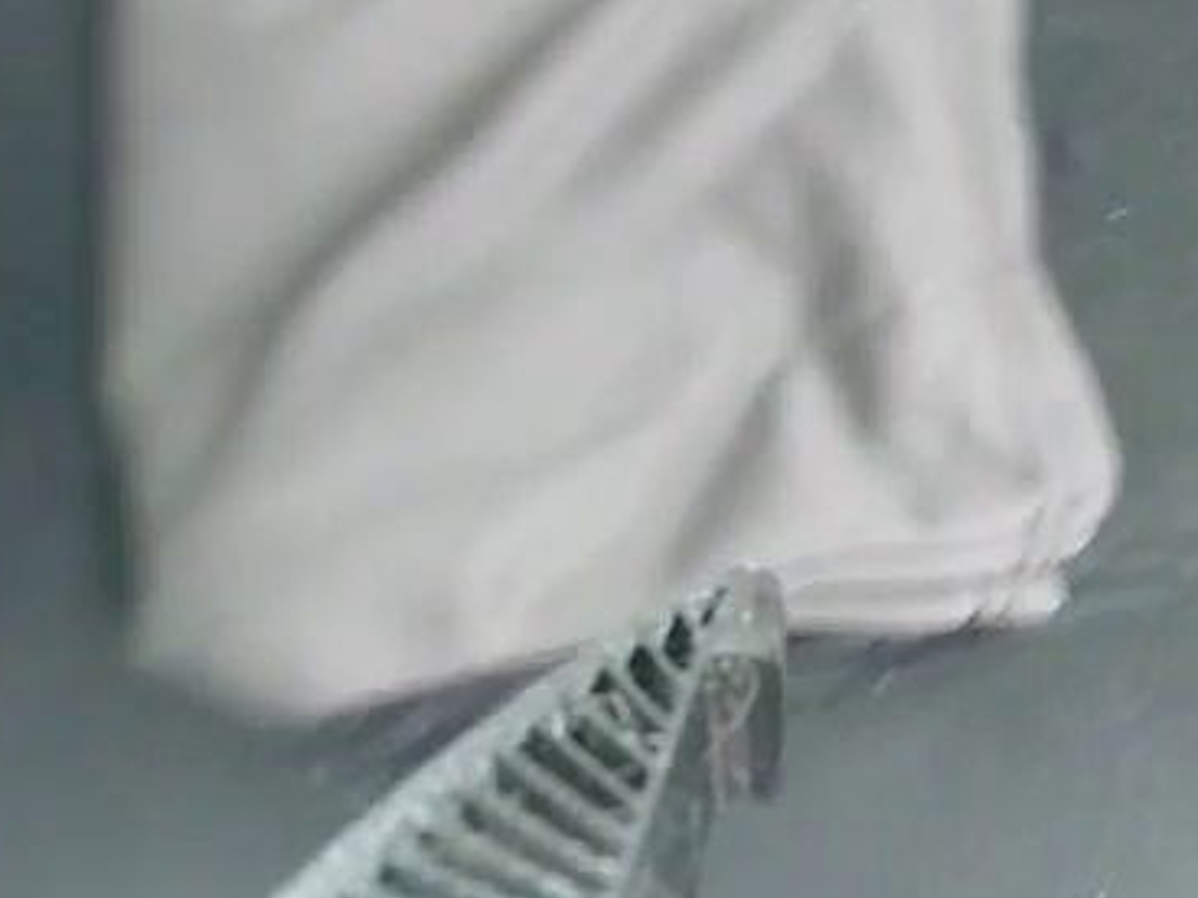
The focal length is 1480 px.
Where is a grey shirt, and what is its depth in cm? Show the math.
Pixel: (579, 236)
Opposite edges: (104, 323), (1037, 208)
Size in the image = √((1037 - 104)² + (323 - 208)²) = 940 px
Real size ≈ 19.1 cm
Distance from the camera = focal length × real size / size in the image = 1480 × 19.1 / 940 = 30.1 cm
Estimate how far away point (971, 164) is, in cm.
30.9
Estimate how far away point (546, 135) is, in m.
0.295
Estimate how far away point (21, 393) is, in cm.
29.8
